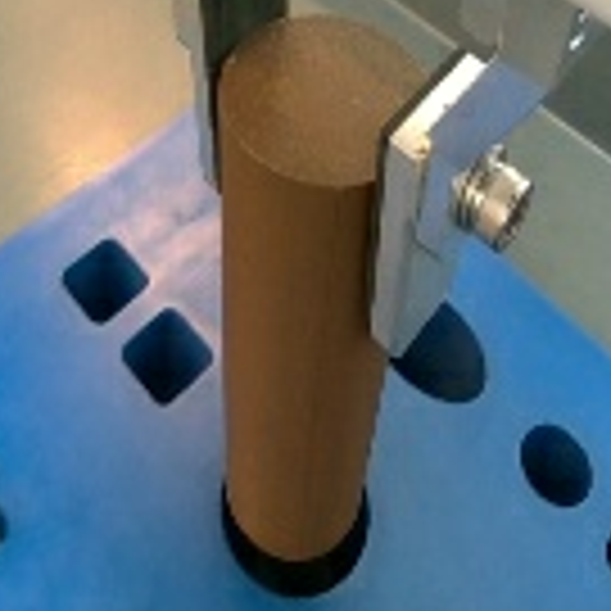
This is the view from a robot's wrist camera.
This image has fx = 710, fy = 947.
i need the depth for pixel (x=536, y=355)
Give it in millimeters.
241 millimeters
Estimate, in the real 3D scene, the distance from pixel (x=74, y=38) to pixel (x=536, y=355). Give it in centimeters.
27.6 centimeters
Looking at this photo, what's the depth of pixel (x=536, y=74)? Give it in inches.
4.0 inches
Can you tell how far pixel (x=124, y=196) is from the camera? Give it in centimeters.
25.7 centimeters
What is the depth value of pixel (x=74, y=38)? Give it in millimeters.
384 millimeters
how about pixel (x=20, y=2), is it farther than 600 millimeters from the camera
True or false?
false
